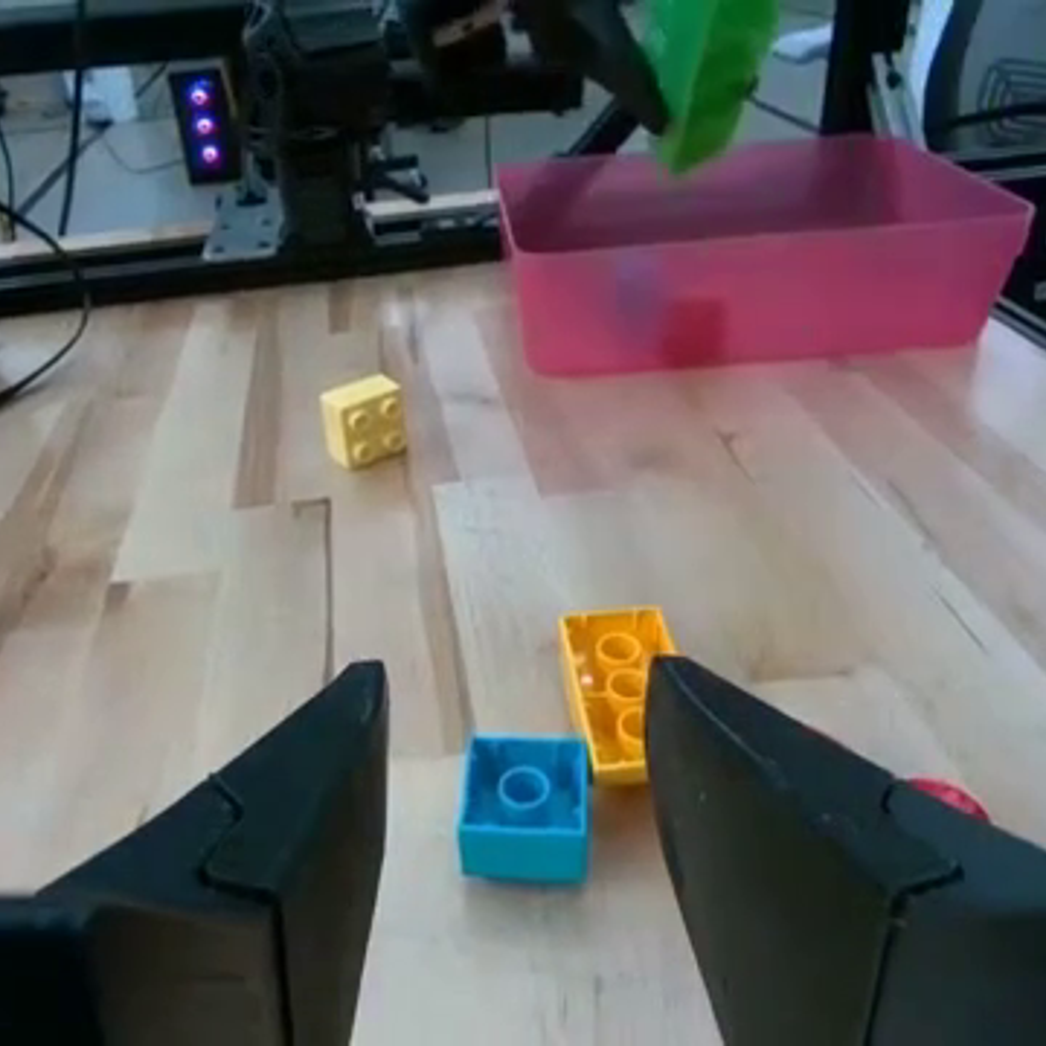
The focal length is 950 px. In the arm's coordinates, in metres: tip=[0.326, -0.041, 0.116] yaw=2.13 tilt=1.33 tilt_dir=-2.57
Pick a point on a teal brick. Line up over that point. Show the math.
Teal brick: pixel (524, 806)
Where the gripper would land: below the picture
Error right in the picture ≈ 0.002 m
Error up in the picture ≈ 0.077 m
Picture right, in the arm's axes = (cos(yaw), sin(yaw)) = (cos(2.13), sin(2.13)) = (-0.531, 0.848)
Picture up, in the arm's axes = (-sin(yaw), cos(yaw)) = (-0.848, -0.531)
Move = error right × picture right + error up × picture up = 0.002 × (-0.531, 0.848) + 0.077 × (-0.848, -0.531) = (-0.066, -0.039) m
Goal = tip + move = (0.326, -0.041) + (-0.066, -0.039) = (0.260, -0.080) m
Length of the move = √((-0.066)² + (-0.039)²) = 0.077 m
Lined up before the move (within 0.02 m)? 0.077 ≥ 0.02, so no
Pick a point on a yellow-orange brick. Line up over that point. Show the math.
Yellow-orange brick: pixel (614, 690)
Where the gripper would land: below the picture
Error right in the picture ≈ 0.031 m
Error up in the picture ≈ 0.117 m
Picture right, in the arm's axes = (cos(yaw), sin(yaw)) = (cos(2.13), sin(2.13)) = (-0.531, 0.848)
Picture up, in the arm's axes = (-sin(yaw), cos(yaw)) = (-0.848, -0.531)
Move = error right × picture right + error up × picture up = 0.031 × (-0.531, 0.848) + 0.117 × (-0.848, -0.531) = (-0.116, -0.036) m
Goal = tip + move = (0.326, -0.041) + (-0.116, -0.036) = (0.210, -0.077) m
Length of the move = √((-0.116)² + (-0.036)²) = 0.121 m
Lined up before the move (within 0.02 m)? 0.121 ≥ 0.02, so no
